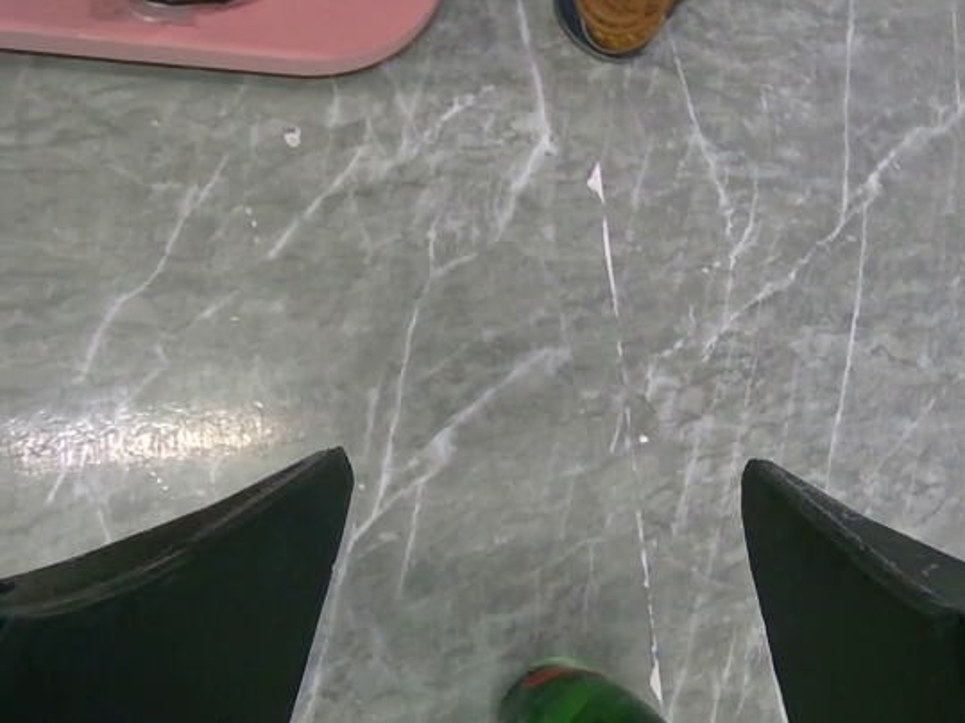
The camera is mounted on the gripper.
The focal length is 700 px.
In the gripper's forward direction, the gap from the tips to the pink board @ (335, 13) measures 29.8 centimetres.
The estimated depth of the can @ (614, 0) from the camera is 40.2 centimetres.
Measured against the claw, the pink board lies left.
